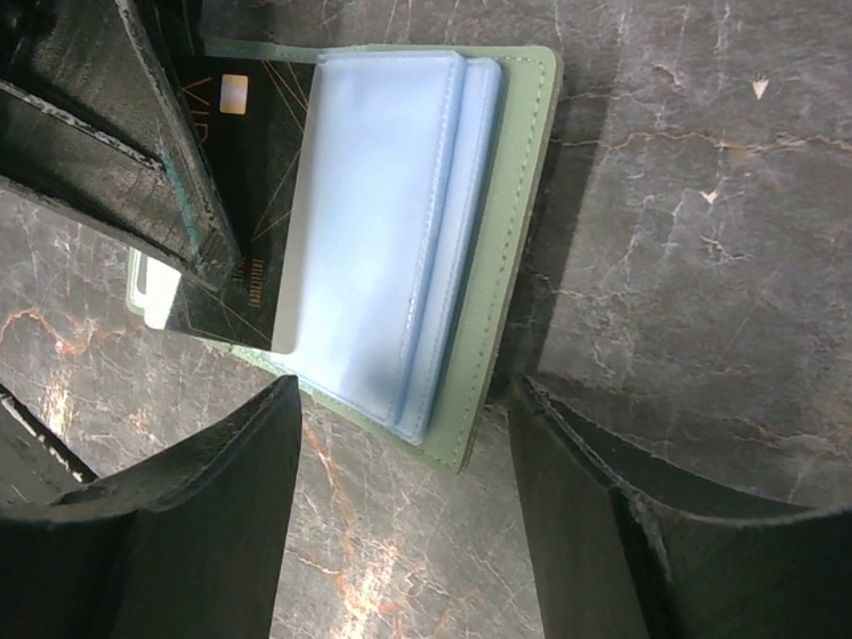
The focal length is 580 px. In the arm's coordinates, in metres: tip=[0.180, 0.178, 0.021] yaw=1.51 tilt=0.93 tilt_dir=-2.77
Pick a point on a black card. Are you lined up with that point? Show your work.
Black card: pixel (246, 93)
Spot straight below the gripper: (409, 384)
Error right in the picture ≈ -0.055 m
Error up in the picture ≈ 0.083 m
Picture right, in the arm's axes = (cos(yaw), sin(yaw)) = (cos(1.51), sin(1.51)) = (0.061, 0.998)
Picture up, in the arm's axes = (-sin(yaw), cos(yaw)) = (-0.998, 0.061)
Move = error right * picture right + error up * picture up = -0.055 * (0.061, 0.998) + 0.083 * (-0.998, 0.061) = (-0.086, -0.050) m
Goal = tip + move = (0.180, 0.178) + (-0.086, -0.050) = (0.094, 0.128) m
Length of the move = sqrt((-0.086)^2 + (-0.050)^2) = 0.099 m
Lined up (within 0.02 m)? 0.099 >= 0.02, so no
